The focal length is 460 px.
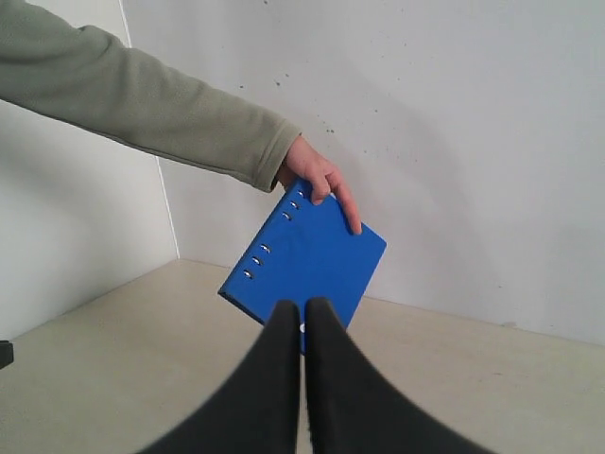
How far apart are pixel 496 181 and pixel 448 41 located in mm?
206

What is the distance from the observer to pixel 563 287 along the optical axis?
2.161ft

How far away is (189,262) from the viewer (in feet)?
3.809

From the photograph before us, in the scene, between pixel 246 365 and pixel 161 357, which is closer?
pixel 246 365

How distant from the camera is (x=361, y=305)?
85.4 centimetres

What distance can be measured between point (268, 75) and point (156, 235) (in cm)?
51.8

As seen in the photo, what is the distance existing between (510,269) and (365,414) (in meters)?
0.693

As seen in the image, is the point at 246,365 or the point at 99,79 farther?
the point at 99,79

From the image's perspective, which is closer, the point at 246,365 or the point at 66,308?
the point at 246,365

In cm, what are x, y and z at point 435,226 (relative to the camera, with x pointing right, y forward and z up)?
(21.2, 73.8, -2.9)

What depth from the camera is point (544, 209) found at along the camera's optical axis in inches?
25.24

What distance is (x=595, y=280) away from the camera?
633mm

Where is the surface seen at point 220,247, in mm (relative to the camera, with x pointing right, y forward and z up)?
(-185, 1070, -90)

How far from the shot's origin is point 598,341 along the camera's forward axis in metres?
0.657

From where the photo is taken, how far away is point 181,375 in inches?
28.07

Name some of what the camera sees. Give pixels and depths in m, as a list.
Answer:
- binder (308, 262): 0.507 m
- grey-green sleeve (131, 104): 0.463 m

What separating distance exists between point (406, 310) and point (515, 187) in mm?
294

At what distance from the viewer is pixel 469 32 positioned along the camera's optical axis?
24.68 inches
